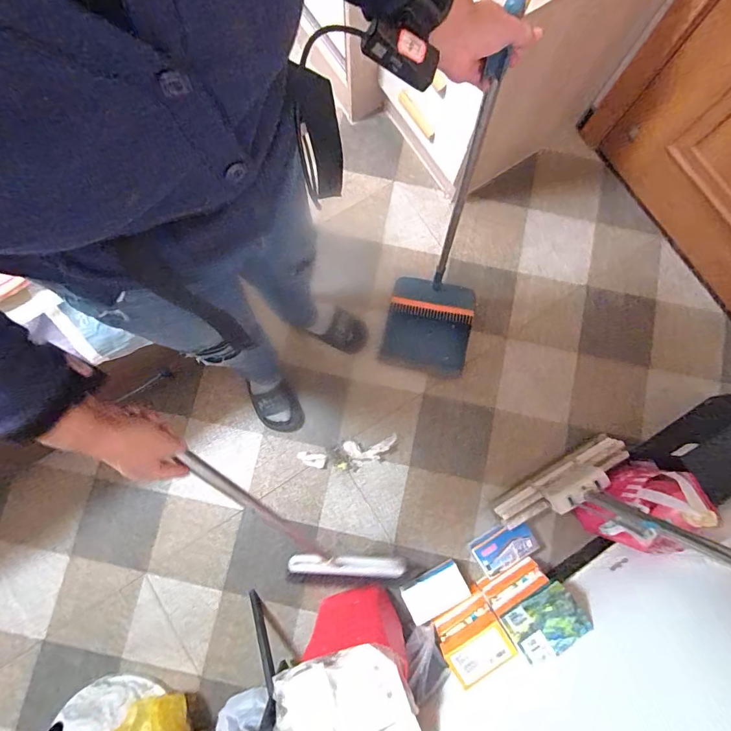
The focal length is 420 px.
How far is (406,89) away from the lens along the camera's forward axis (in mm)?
1151

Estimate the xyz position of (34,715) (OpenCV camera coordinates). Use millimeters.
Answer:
(-828, 875, 1049)

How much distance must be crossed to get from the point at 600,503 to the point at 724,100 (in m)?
0.995

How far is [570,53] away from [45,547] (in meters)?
1.871

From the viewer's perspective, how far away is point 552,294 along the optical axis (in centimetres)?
130.6

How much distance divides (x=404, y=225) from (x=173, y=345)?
902mm

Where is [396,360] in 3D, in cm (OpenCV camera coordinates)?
(9.2, -1.4, 123.2)

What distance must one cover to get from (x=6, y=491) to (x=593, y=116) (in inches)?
80.23

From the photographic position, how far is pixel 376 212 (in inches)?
54.35

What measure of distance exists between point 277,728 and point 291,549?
398 millimetres

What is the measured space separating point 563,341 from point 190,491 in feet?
3.843

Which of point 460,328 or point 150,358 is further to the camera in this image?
point 460,328

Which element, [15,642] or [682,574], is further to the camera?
[15,642]

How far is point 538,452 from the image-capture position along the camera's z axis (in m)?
1.214

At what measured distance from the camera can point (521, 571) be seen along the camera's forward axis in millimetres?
1028

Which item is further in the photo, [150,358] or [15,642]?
[15,642]

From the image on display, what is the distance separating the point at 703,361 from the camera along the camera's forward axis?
1253 mm

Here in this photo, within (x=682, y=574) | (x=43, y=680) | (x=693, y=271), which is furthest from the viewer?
(x=693, y=271)

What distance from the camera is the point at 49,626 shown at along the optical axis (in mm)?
1112

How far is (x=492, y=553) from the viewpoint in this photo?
1090mm

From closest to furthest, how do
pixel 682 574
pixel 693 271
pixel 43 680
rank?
pixel 682 574
pixel 43 680
pixel 693 271

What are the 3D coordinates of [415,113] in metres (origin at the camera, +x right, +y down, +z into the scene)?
(0.137, -0.698, 1.161)

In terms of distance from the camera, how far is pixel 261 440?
1.208 metres
